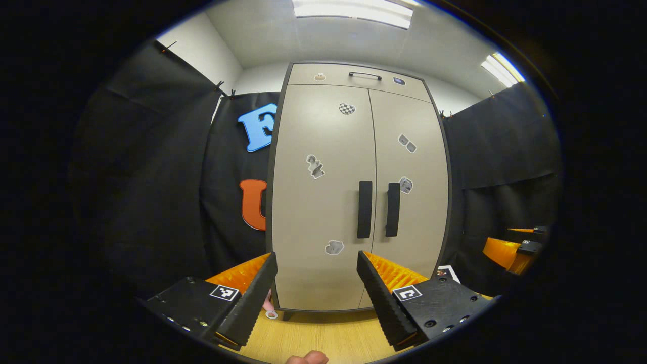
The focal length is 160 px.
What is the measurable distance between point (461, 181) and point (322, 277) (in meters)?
1.06

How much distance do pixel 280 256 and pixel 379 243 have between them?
25.3cm

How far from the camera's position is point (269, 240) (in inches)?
14.25

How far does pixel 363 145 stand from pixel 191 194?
2.797 ft

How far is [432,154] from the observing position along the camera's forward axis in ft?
1.24

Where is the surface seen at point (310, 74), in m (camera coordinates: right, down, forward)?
(-0.038, -0.406, 0.406)

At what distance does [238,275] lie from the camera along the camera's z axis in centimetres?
8.8

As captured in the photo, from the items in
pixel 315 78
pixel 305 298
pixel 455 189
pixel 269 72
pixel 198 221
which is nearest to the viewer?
pixel 305 298

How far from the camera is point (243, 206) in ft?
2.63

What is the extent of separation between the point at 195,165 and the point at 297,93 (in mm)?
702

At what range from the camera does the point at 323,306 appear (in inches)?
13.78

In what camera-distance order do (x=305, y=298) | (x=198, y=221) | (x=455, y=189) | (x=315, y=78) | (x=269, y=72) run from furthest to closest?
1. (x=269, y=72)
2. (x=455, y=189)
3. (x=198, y=221)
4. (x=315, y=78)
5. (x=305, y=298)

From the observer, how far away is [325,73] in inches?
16.03

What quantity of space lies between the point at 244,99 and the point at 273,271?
1.16m

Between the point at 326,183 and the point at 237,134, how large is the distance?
2.545ft

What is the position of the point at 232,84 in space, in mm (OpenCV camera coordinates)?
(-941, -1193, 1186)

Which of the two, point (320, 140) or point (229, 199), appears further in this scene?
point (229, 199)

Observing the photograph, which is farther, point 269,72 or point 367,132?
point 269,72

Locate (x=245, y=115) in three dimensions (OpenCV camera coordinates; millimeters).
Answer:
(-483, -496, 851)

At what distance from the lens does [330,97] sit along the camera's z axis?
1.299 ft

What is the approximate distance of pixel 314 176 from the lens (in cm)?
37.7

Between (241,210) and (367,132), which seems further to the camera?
(241,210)

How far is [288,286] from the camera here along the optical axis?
35.2 centimetres
